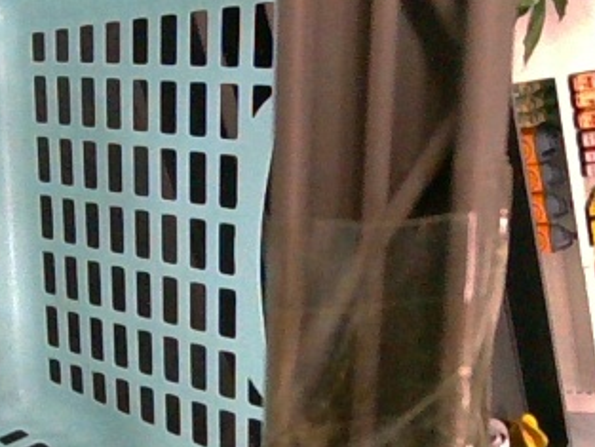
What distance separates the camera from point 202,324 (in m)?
0.32

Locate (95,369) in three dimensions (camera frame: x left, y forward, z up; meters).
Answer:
(0.097, 0.361, -0.071)

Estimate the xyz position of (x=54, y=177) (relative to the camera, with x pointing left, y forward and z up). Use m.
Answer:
(0.115, 0.355, 0.021)

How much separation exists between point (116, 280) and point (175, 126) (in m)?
0.08

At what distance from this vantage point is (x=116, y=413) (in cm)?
35.6

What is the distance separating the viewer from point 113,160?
33.5cm

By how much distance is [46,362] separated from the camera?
375 millimetres

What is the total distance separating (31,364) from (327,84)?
0.35 m

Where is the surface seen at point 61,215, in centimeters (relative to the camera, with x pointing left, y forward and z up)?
(11.2, 35.6, 0.3)

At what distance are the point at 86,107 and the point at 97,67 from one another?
0.02 meters

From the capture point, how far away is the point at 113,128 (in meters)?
0.33

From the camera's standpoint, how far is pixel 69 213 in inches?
13.95

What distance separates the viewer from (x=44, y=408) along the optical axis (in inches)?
14.76

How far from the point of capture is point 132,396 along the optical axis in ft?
1.15

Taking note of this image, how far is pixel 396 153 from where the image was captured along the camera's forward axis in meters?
0.07
